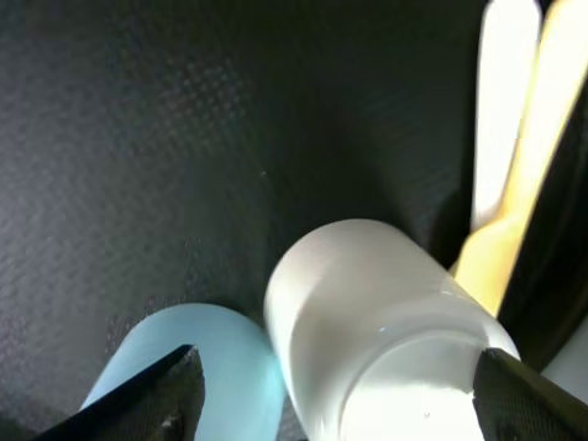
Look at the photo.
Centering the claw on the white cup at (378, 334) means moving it 1 centimetre right and 1 centimetre up.
